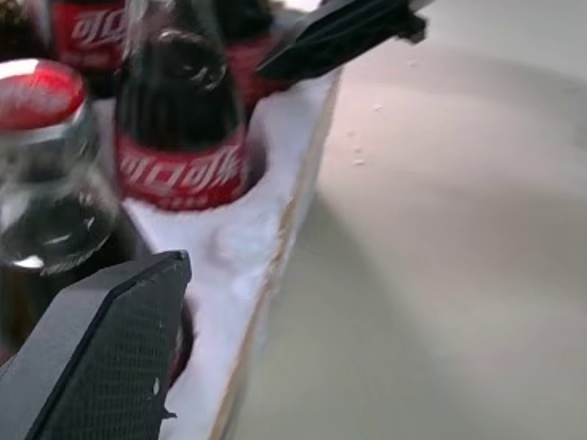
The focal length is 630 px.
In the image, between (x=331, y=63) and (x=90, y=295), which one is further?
(x=331, y=63)

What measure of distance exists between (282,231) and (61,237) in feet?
0.31

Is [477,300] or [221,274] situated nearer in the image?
[221,274]

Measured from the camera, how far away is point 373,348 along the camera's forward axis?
0.31 m

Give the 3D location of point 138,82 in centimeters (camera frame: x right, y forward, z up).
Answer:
(-5.2, 21.7, 4.6)

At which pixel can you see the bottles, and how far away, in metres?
[170, 111], 0.220 metres

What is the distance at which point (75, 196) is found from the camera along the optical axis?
0.15 metres

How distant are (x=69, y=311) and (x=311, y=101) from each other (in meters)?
0.21

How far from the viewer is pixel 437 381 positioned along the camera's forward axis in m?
0.30

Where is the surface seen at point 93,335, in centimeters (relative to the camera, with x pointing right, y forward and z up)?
(-2.2, 7.2, -1.3)

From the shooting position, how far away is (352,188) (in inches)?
15.28

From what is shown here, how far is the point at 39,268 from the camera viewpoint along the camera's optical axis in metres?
0.15

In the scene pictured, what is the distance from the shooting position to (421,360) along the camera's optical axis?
12.04 inches

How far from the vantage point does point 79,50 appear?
0.30 m

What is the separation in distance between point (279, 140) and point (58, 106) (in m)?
0.13

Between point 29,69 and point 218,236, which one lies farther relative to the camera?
point 218,236

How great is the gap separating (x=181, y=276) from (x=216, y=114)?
132 mm

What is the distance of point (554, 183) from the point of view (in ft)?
1.35
